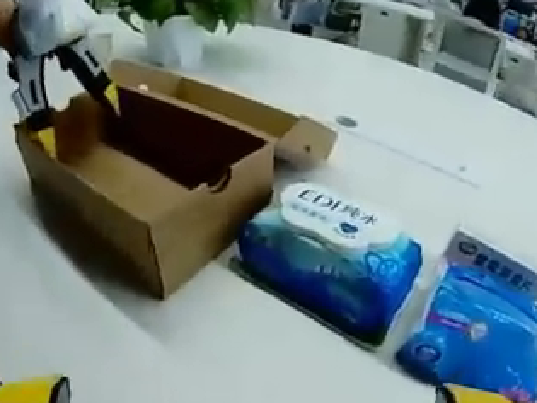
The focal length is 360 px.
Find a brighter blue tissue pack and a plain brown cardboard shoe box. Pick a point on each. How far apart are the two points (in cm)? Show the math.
Brighter blue tissue pack: pixel (329, 253), depth ≈ 27.0 cm
Plain brown cardboard shoe box: pixel (162, 185), depth ≈ 42.0 cm
Gap across the image ≈ 17.9 cm
Depth gap = 42.0 − 27.0 = 15.0 cm
Straight-line distance = √(gap across the image² + depth gap²) = √(17.9² + 15.0²) = 23.4 cm
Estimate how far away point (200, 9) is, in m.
0.648
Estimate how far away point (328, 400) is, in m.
0.238
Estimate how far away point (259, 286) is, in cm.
31.9
